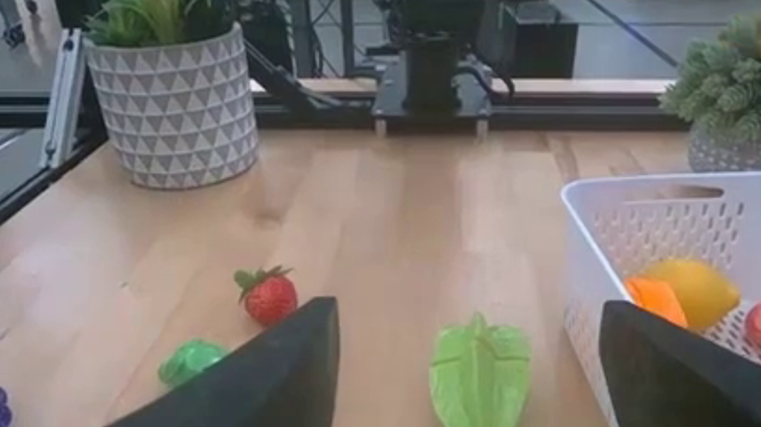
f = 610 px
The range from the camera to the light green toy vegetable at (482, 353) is 29.6 centimetres.
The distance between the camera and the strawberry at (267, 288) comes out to 36.4 centimetres.
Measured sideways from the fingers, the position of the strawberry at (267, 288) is 9.8 centimetres to the left.
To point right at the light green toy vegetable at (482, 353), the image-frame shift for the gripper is down.
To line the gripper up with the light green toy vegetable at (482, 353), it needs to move 2.3 centimetres to the right.
